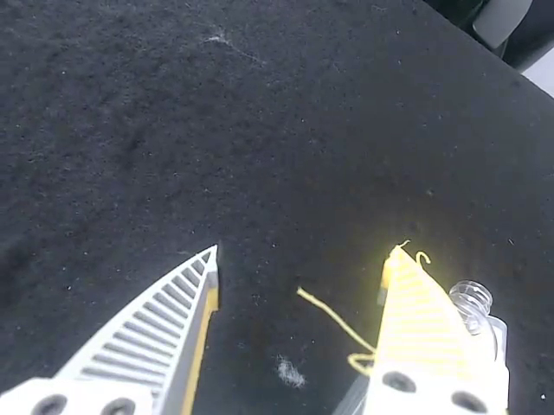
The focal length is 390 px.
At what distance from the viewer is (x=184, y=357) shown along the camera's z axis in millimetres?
93

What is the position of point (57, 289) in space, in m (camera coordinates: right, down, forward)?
(-0.083, 0.034, 0.156)

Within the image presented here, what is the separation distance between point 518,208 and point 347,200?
0.439 ft

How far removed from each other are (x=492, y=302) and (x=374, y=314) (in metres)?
0.080

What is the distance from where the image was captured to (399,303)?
0.105 m

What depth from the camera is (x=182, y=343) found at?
92 millimetres

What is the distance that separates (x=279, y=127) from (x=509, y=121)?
0.676 feet

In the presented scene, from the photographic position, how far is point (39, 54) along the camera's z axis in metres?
0.205

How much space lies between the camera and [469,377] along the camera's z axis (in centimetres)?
7.9

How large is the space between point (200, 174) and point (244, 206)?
28mm

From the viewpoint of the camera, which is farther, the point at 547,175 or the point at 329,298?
the point at 547,175

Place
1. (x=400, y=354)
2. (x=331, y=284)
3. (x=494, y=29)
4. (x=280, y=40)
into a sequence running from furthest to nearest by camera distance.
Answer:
1. (x=494, y=29)
2. (x=280, y=40)
3. (x=331, y=284)
4. (x=400, y=354)

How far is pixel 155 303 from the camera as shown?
10.2cm

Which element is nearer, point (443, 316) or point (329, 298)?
point (443, 316)

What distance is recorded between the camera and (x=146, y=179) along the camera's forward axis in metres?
0.191

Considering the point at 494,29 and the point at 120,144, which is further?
the point at 494,29

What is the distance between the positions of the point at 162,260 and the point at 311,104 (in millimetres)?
141

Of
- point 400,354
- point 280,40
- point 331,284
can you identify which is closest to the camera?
point 400,354

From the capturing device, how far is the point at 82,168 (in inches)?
7.20

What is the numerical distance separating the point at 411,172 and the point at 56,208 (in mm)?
203

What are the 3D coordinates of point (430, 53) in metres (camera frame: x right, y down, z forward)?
(0.135, -0.124, 0.328)

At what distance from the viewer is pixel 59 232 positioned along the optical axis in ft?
0.547

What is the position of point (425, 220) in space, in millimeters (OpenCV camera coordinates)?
(95, 11, 238)
